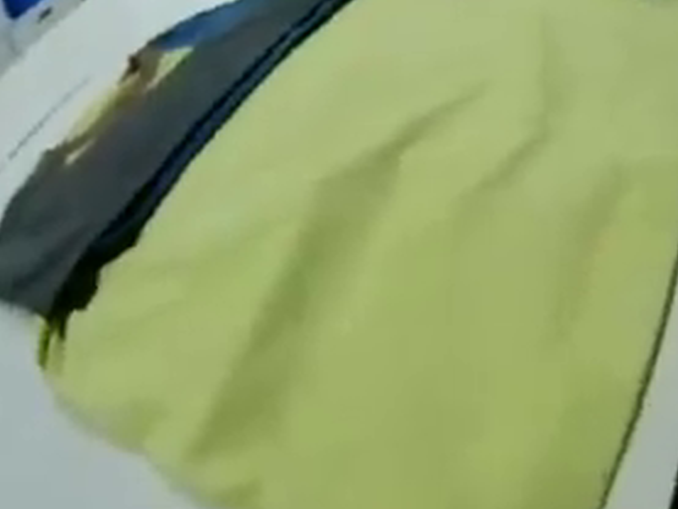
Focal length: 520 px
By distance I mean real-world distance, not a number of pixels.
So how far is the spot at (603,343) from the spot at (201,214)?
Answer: 0.176 m
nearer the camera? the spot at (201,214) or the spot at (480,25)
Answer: the spot at (201,214)
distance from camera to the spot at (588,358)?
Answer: 0.130 m
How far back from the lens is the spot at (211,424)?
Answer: 0.158 m
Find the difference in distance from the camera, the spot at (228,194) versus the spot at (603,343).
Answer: 0.103 m
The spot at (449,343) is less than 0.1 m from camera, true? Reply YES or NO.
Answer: NO
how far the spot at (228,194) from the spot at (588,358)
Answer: 0.168 m
